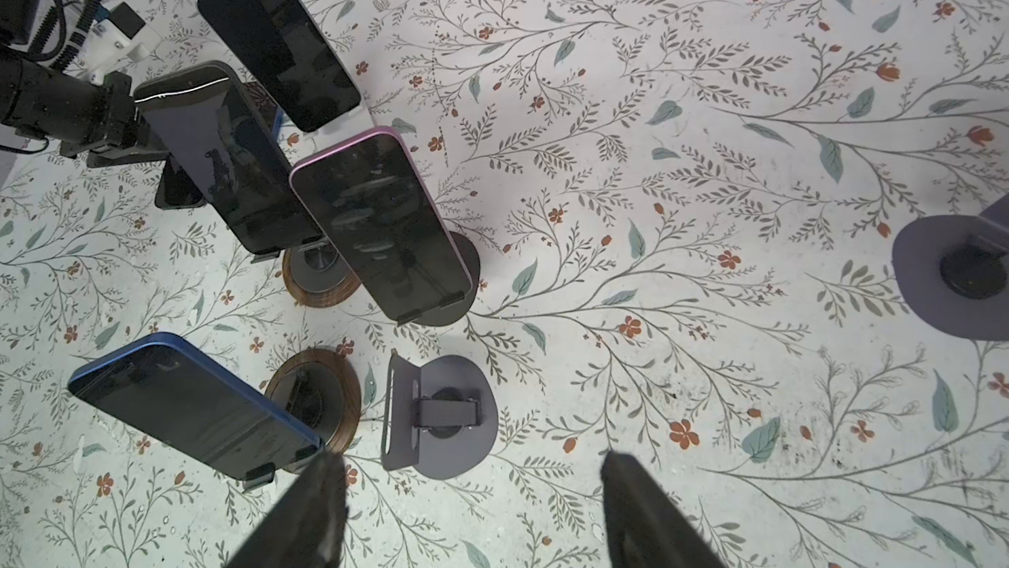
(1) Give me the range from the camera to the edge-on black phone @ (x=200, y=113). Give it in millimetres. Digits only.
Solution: 304
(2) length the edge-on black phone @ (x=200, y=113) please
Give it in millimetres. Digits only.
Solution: 145
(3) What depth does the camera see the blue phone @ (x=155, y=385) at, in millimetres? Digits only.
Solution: 260
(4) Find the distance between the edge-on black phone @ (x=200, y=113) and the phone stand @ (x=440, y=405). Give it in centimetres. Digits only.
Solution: 24.6
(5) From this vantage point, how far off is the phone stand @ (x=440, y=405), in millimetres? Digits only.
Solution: 317
